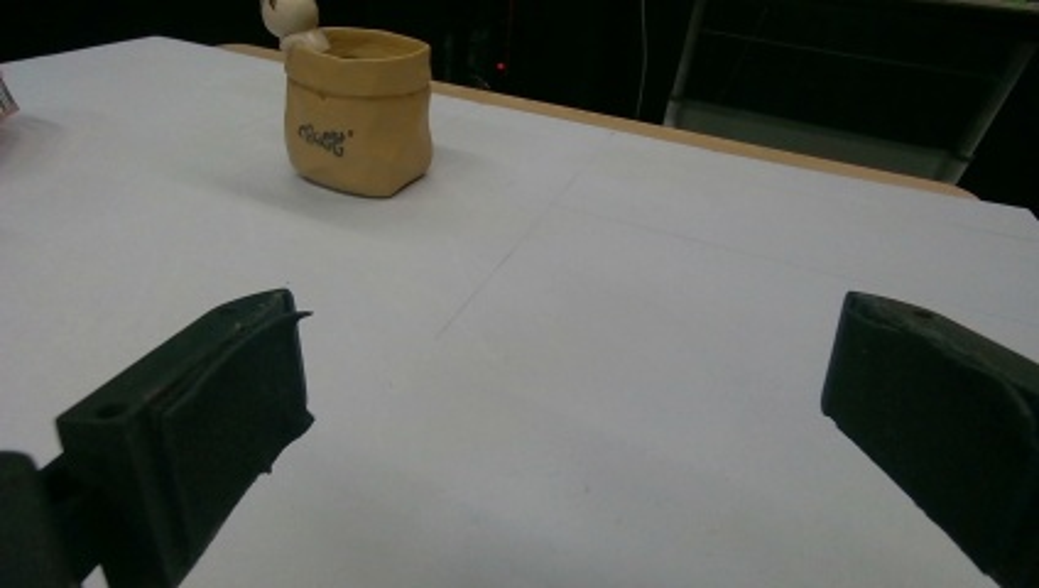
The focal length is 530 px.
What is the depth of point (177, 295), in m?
0.225
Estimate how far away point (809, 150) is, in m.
1.553
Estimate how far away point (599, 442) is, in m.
0.179
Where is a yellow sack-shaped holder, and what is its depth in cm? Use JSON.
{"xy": [358, 140], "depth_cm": 28.5}
